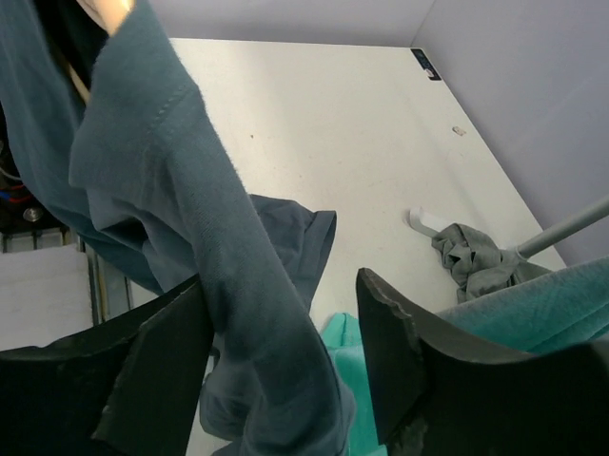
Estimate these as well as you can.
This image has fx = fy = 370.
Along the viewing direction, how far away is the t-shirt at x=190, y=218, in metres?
Approx. 0.114 m.
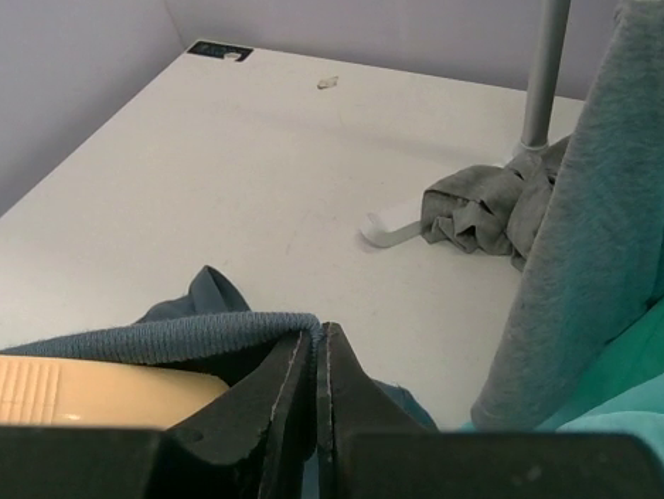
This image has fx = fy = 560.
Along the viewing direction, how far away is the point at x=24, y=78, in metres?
Approx. 0.700 m.
